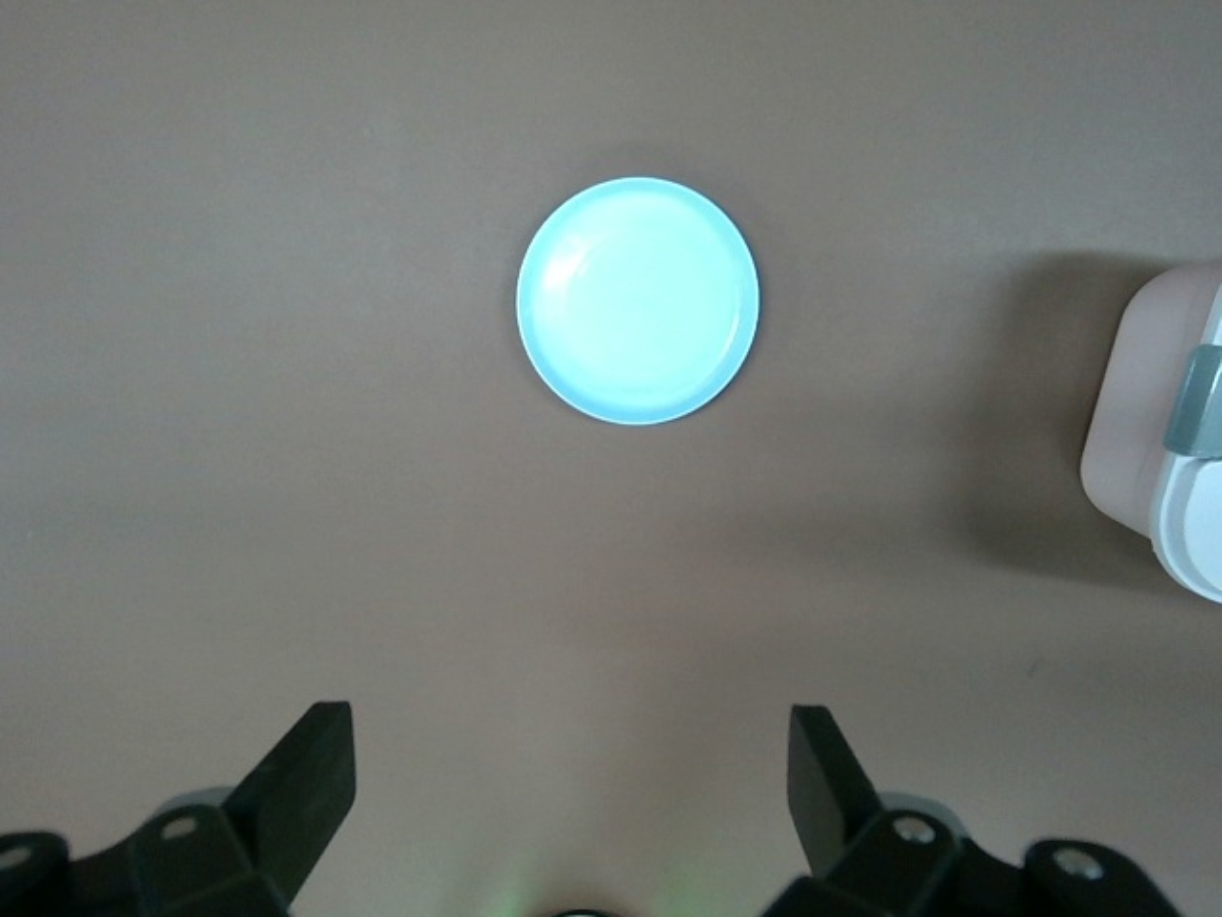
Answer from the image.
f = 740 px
In this image, the depth of the blue plate is roughly 571 mm.
Measured across, the blue plate comes to 185 mm.
